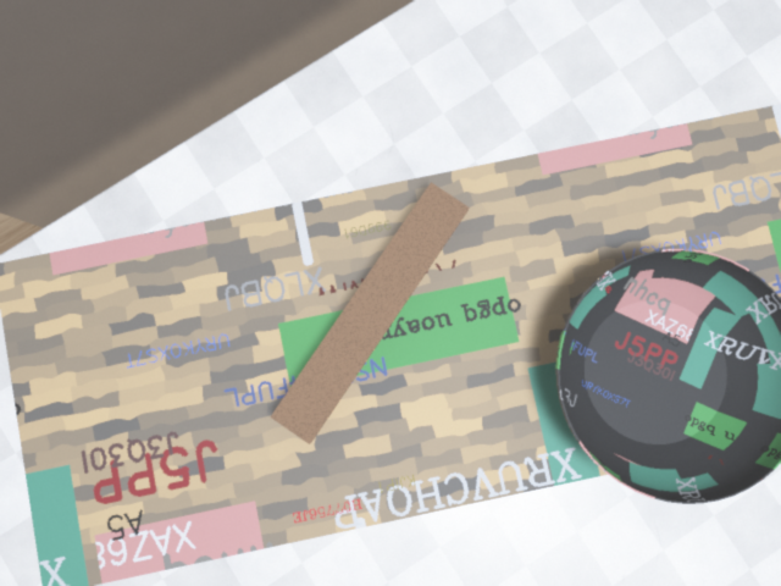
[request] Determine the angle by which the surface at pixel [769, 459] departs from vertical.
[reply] 13°.
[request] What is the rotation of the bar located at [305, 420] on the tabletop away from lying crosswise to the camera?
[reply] 56°.
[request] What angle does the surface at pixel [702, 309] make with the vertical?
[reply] 53°.
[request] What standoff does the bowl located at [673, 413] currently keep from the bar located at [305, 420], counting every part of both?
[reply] 10.1 cm.
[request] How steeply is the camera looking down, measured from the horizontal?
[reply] 85°.
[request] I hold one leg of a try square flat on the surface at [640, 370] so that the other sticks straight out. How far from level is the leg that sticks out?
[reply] 90°.
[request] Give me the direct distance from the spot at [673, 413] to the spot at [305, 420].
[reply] 26.6 cm.
